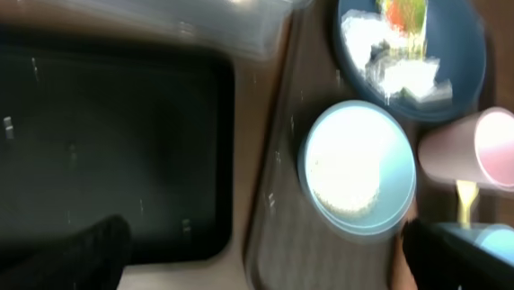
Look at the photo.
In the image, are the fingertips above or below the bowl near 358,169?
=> below
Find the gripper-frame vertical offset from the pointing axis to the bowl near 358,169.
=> down by 106 mm
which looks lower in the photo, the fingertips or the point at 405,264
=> the point at 405,264
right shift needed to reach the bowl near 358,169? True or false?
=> true
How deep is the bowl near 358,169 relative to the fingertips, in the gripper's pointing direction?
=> 192 mm
